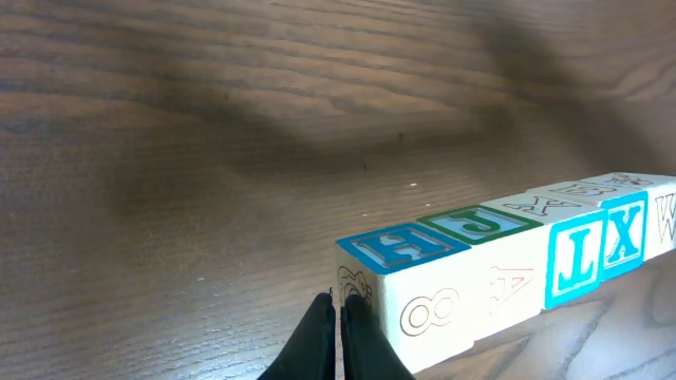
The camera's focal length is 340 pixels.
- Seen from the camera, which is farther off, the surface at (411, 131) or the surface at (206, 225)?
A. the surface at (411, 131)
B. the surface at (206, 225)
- A.
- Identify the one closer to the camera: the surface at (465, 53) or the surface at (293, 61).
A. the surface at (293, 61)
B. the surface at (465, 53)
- A.
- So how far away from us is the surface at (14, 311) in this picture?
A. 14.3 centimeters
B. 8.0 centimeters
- A.
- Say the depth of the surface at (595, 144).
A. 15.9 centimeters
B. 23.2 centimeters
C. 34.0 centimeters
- C.
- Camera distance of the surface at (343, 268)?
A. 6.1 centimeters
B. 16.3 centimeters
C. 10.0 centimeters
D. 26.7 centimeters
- C.
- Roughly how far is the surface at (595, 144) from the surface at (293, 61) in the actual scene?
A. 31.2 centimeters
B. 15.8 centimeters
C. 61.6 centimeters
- A.
